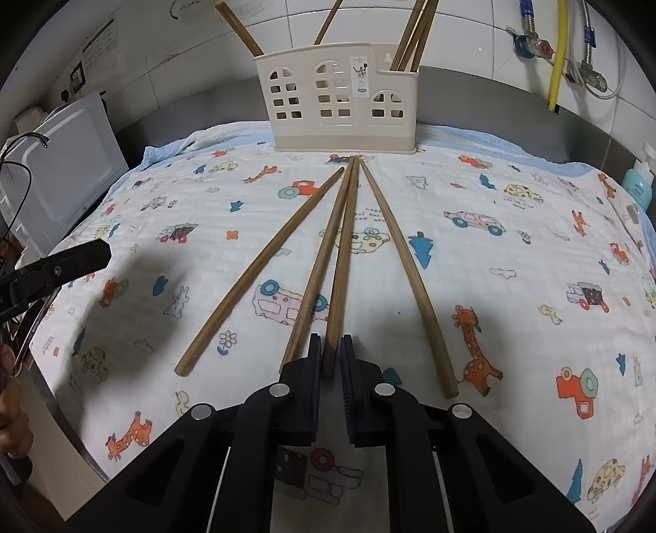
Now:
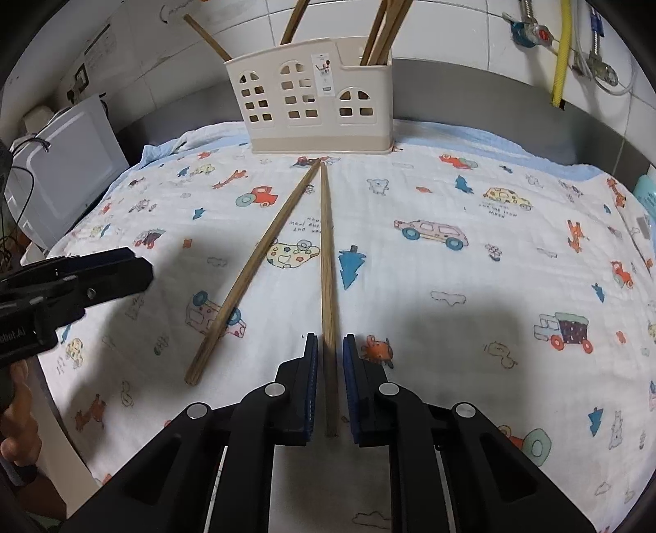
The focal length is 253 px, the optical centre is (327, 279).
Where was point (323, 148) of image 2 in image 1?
[353, 147]
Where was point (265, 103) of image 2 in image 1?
[296, 101]
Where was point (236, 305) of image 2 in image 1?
[318, 291]
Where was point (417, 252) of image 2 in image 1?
[470, 237]
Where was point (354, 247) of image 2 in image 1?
[420, 233]
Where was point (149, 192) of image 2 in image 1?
[163, 190]
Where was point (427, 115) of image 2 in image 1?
[438, 119]
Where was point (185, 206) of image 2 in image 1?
[215, 199]
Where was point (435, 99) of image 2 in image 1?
[446, 105]
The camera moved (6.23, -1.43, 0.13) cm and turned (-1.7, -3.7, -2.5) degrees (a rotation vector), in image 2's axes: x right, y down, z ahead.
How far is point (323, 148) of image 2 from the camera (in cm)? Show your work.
Same point in image 1: (353, 147)
Lens distortion: too large to triangulate
Depth ~ 27.5 cm
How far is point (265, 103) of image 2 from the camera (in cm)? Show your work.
Same point in image 1: (296, 101)
Lens distortion: too large to triangulate
Depth ~ 24.7 cm
